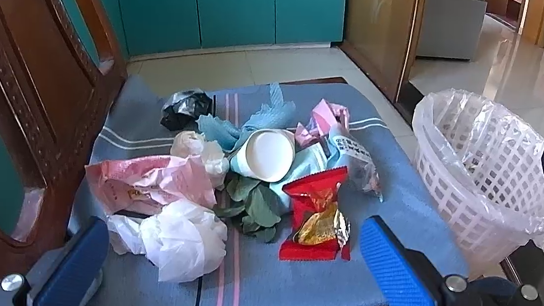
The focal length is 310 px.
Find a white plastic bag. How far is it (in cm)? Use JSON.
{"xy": [189, 144], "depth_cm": 31.2}
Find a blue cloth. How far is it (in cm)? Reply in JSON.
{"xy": [255, 292], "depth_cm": 24.2}
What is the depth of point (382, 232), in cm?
9.4
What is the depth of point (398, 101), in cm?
124.4
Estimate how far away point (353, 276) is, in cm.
24.2
